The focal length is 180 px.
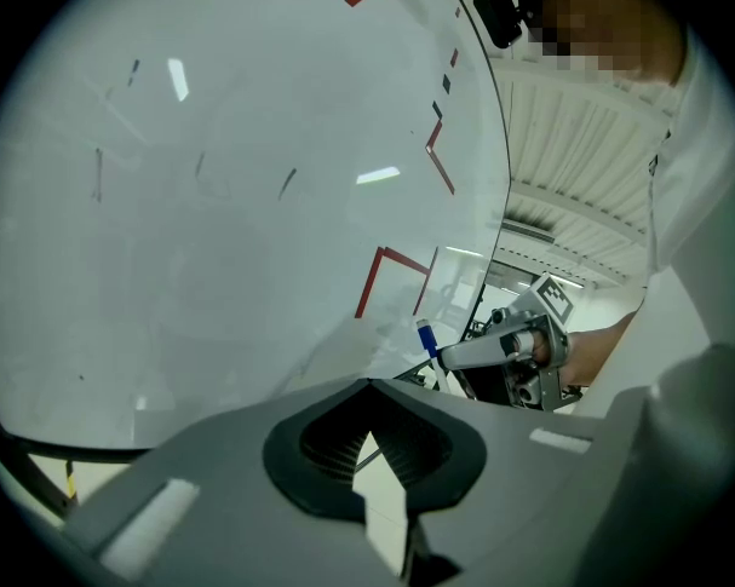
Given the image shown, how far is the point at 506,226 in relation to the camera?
2.827 m

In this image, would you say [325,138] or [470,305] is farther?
[470,305]

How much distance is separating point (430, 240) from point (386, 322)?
14.0cm

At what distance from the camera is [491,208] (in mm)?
500

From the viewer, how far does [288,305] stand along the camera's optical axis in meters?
0.135

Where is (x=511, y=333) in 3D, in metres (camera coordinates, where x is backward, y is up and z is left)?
(-0.157, -0.041, -0.149)

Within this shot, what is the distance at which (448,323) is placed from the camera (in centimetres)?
52.1

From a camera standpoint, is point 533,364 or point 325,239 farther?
point 533,364

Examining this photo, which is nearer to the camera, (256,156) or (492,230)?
(256,156)

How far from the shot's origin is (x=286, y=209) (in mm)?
109

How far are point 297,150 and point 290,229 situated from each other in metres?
0.053

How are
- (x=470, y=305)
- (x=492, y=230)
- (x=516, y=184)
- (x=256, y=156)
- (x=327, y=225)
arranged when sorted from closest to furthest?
(x=256, y=156) < (x=327, y=225) < (x=492, y=230) < (x=470, y=305) < (x=516, y=184)

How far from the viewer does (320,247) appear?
0.452 feet

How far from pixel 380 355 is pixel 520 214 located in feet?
12.296

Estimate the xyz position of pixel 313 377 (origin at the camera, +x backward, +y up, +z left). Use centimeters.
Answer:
(-18.0, -8.9, 5.8)

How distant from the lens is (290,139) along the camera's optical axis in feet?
0.297

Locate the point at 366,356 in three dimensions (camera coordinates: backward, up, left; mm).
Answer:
(-242, -86, 2)

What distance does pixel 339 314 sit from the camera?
0.587ft

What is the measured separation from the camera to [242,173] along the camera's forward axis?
0.267 ft

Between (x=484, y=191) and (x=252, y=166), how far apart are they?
0.538 metres

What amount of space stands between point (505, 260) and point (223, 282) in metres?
4.882

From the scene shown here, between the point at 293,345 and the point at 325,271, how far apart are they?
7.0 cm

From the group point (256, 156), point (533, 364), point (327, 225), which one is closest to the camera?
point (256, 156)
